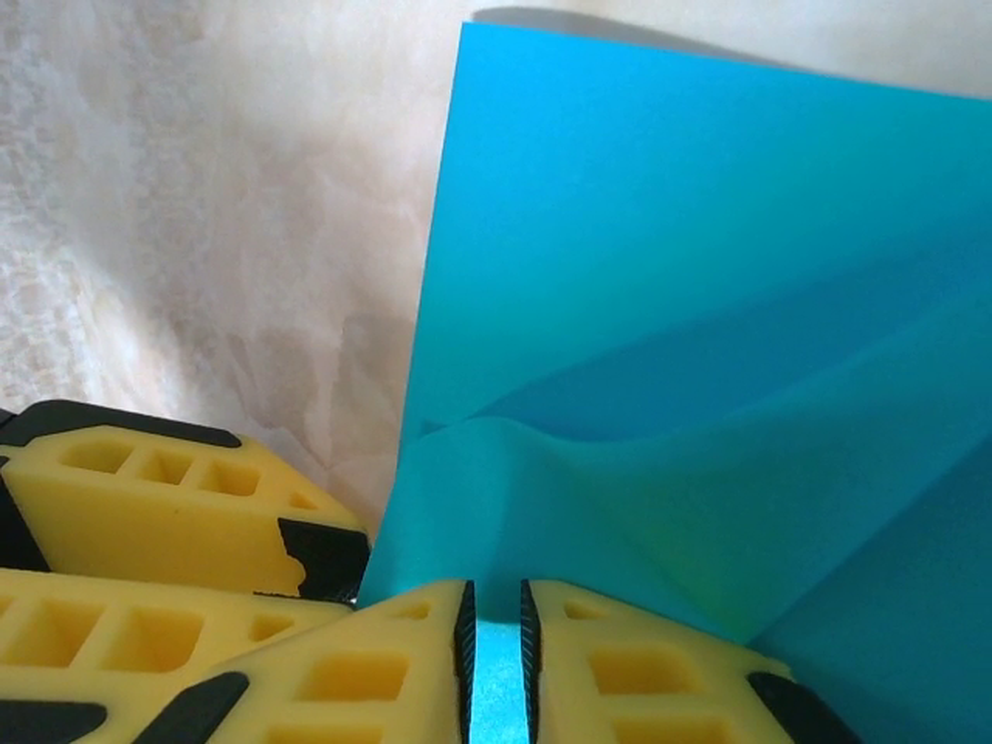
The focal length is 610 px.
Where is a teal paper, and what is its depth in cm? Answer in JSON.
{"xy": [701, 391], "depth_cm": 6.9}
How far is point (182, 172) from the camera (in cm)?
14.9
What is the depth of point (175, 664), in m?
0.088
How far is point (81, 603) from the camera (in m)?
0.082
